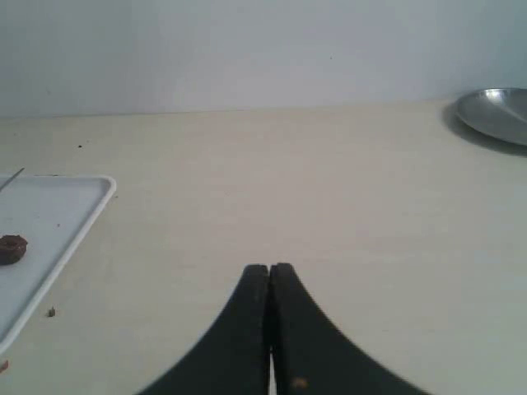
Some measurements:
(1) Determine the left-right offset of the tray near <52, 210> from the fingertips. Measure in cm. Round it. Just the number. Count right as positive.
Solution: -24
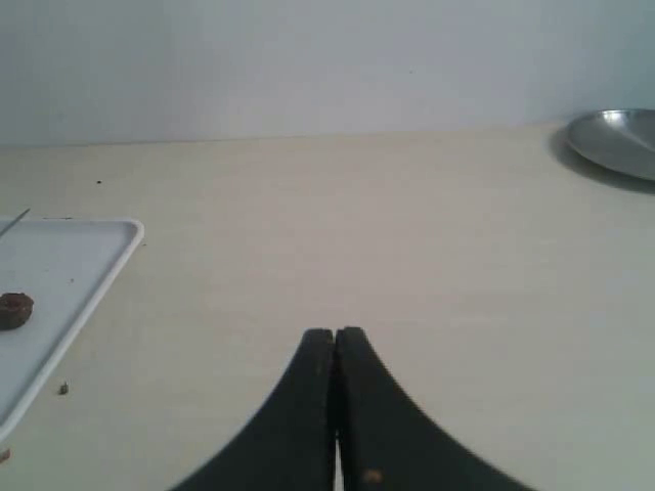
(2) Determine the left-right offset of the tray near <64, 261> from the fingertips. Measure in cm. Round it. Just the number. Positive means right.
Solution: -24
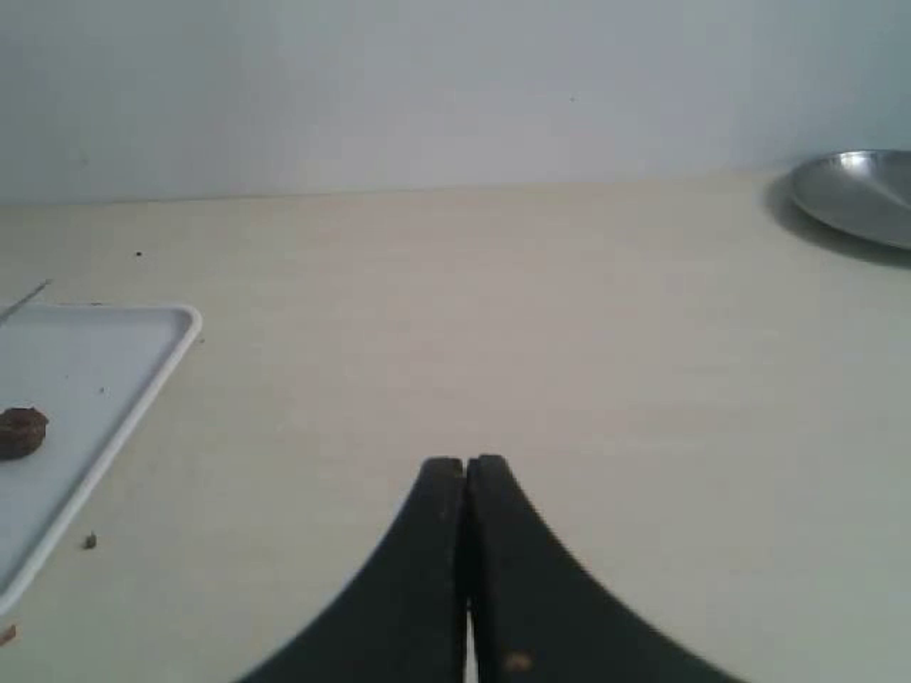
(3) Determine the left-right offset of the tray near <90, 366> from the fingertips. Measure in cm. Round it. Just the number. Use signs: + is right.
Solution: -23
